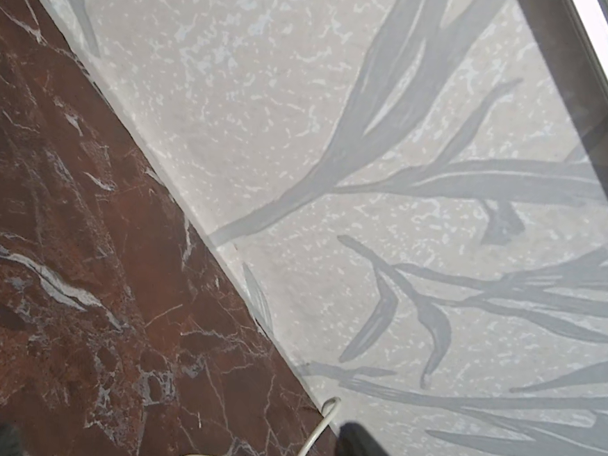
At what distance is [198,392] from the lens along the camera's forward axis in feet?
1.44

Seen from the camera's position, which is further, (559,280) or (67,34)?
(559,280)

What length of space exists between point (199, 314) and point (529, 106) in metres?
0.35

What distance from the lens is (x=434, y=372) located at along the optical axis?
2.049 ft

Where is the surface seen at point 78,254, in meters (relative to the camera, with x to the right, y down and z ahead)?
(-0.186, 0.021, 0.360)

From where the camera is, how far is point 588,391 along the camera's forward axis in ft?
1.97

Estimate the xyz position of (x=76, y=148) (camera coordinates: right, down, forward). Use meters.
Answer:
(-0.208, -0.068, 0.392)

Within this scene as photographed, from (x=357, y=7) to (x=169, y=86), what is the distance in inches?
7.91

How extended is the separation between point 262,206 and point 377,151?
0.14 meters

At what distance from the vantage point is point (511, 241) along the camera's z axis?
0.53 m

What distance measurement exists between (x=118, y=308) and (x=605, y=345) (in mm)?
482

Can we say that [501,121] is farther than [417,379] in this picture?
No

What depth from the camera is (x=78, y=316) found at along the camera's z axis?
13.41 inches

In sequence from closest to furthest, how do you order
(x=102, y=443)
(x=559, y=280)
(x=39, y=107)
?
(x=102, y=443) → (x=39, y=107) → (x=559, y=280)

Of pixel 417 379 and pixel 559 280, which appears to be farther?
pixel 417 379

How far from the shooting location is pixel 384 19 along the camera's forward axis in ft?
1.42

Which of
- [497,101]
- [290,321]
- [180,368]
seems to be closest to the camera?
[180,368]

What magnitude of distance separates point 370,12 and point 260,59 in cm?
10.6

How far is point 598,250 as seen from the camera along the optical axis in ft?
1.70

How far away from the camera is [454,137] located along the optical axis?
479 millimetres

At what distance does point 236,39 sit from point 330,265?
10.23 inches

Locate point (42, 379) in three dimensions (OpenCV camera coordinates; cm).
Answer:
(-18.0, 9.9, 29.9)

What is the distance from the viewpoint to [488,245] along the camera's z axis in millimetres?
531
